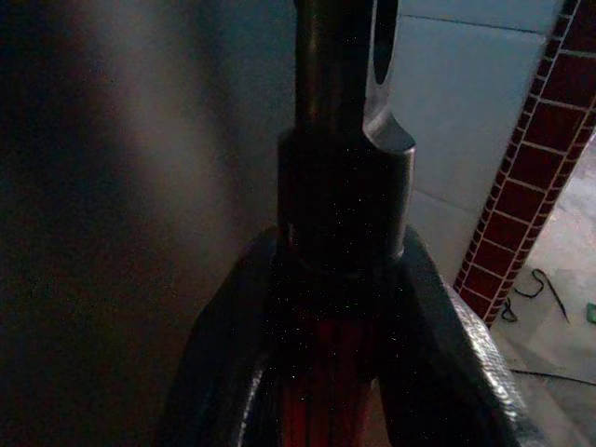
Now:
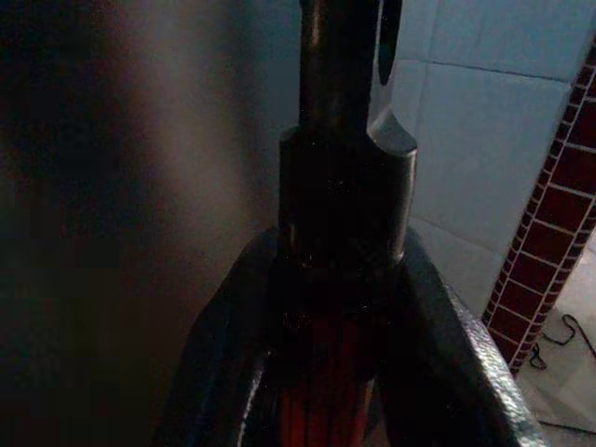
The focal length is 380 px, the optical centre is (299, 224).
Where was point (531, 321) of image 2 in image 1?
[503, 278]
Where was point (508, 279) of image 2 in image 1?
[482, 239]
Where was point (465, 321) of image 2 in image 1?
on the gripper
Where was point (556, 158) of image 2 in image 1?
[530, 115]
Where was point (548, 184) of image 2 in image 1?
[522, 142]
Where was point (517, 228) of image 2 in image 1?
[491, 188]
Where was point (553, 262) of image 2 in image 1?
[525, 220]
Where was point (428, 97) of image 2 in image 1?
[402, 54]
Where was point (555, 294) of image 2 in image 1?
[526, 251]
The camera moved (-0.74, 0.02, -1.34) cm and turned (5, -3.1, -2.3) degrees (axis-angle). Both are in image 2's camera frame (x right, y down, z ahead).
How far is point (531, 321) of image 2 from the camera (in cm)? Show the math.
In image 1: (503, 278)
Lens distortion: small
Without the rotation = (503, 278) rotated by (-5, 3.1, 2.3) degrees = (531, 324)
Disparity in y = 324 − 321 = 3 px, too small to triangulate
Depth ≈ 52.9 cm
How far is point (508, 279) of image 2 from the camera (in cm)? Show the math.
In image 1: (482, 239)
Lens distortion: small
Without the rotation = (482, 239) rotated by (-5, 3.1, 2.3) degrees = (508, 281)
Disparity in y = 281 − 279 = 2 px, too small to triangulate
Depth ≈ 53.2 cm
